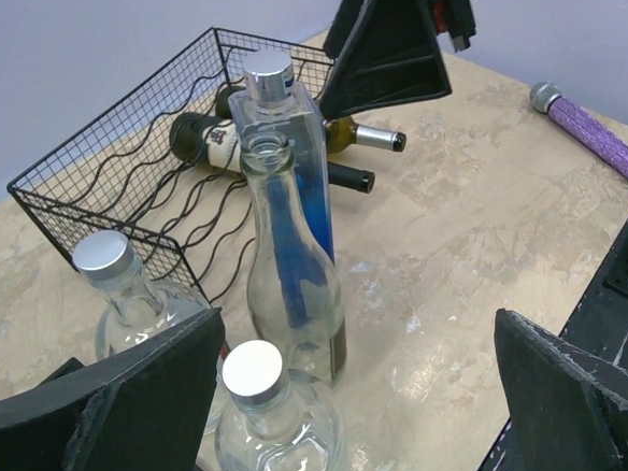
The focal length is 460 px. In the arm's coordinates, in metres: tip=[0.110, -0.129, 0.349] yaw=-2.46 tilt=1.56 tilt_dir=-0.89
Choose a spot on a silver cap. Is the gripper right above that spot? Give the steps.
Silver cap: pixel (267, 63)
Where the gripper would land: below the picture
Error right in the picture ≈ -0.068 m
Error up in the picture ≈ 0.213 m
Picture right, in the arm's axes = (cos(yaw), sin(yaw)) = (cos(-2.46), sin(-2.46)) = (-0.777, -0.630)
Picture up, in the arm's axes = (-sin(yaw), cos(yaw)) = (0.630, -0.777)
Move = error right × picture right + error up × picture up = -0.068 × (-0.777, -0.630) + 0.213 × (0.630, -0.777) = (0.187, -0.123) m
Target = tip + move = (0.110, -0.129) + (0.187, -0.123) = (0.297, -0.252) m
Distance to move = √(0.187² + (-0.123)²) = 0.224 m
Lined up (within 0.02 m)? 0.224 ≥ 0.02, so no
